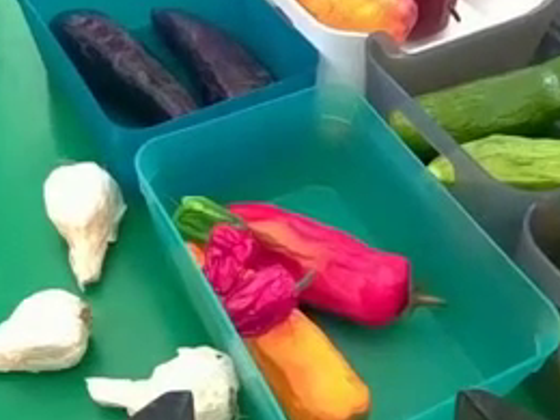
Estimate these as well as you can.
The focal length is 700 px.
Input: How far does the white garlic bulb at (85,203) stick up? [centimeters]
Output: 3.9 cm
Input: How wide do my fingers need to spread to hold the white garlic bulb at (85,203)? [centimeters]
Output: 3.6 cm
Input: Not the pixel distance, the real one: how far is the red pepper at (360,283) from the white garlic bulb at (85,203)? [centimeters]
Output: 14.9 cm
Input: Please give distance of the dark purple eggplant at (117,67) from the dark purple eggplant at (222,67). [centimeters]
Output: 6.7 cm
